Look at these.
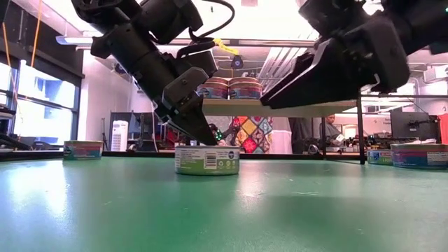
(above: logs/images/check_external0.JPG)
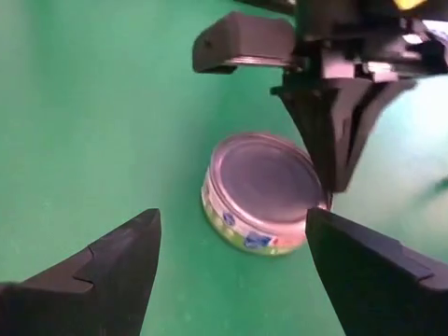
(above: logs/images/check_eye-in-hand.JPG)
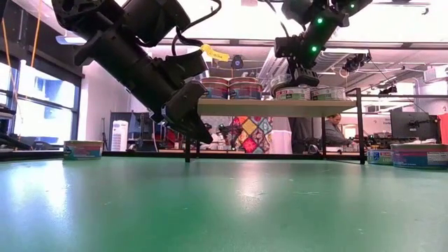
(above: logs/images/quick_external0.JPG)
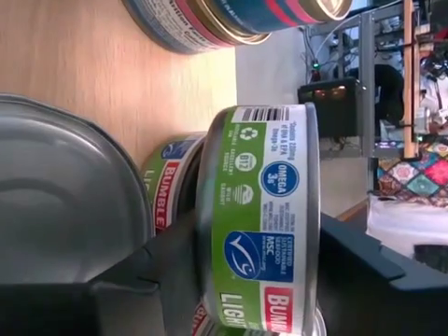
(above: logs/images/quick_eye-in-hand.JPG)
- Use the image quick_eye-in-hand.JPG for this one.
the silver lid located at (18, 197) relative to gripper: left by 8.2 centimetres, up by 1.1 centimetres and back by 0.4 centimetres
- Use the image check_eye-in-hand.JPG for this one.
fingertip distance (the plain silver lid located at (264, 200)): 8.2 centimetres
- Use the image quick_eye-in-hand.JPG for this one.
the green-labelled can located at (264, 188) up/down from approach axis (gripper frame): up by 2.2 centimetres
